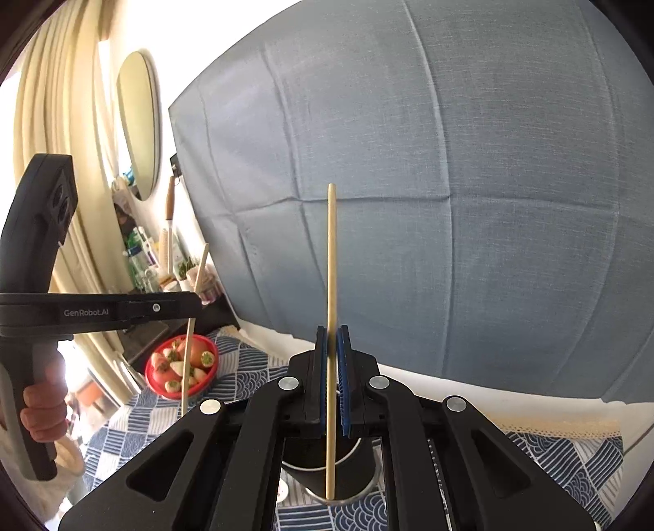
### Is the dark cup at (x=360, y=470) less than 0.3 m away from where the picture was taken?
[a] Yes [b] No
a

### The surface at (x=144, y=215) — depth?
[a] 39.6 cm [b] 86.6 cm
b

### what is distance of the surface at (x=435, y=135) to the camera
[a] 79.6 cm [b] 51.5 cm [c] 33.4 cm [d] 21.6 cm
d

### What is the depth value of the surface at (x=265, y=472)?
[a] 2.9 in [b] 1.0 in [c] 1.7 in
c

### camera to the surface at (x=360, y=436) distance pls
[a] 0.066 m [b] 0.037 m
a

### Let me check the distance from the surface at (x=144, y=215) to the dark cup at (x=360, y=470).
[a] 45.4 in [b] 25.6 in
a

